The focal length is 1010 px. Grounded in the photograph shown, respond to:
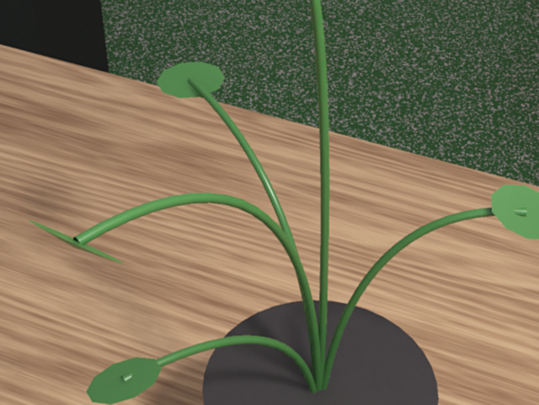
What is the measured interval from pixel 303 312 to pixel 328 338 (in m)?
0.023

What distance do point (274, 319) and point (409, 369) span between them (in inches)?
3.18

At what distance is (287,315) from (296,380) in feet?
0.150

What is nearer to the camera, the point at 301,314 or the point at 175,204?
the point at 175,204

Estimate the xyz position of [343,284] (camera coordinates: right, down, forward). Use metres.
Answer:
(0.054, 0.060, 0.742)

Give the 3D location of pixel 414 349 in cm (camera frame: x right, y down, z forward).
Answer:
(7.9, 8.0, 55.0)

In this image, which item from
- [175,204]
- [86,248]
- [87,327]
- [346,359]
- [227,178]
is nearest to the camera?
[86,248]

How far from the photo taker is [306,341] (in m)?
0.555

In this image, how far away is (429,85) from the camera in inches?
78.50

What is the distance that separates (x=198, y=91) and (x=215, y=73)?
1.4cm

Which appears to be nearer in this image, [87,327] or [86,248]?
[86,248]

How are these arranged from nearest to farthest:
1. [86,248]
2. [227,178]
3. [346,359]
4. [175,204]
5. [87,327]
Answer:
[86,248], [175,204], [346,359], [87,327], [227,178]

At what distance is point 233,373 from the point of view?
53.7cm

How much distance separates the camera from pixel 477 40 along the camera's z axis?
6.958 feet

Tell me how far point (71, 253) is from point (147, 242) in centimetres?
5.8

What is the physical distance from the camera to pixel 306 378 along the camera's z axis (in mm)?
516

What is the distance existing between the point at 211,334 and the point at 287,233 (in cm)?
23.1

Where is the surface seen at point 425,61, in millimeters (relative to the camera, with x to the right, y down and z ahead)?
(319, -288, 2059)

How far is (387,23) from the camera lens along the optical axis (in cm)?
216.9

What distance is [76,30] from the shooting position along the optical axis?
1862 millimetres

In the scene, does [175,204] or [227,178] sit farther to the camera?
[227,178]

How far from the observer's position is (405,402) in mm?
523

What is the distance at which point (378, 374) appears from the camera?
0.538 m
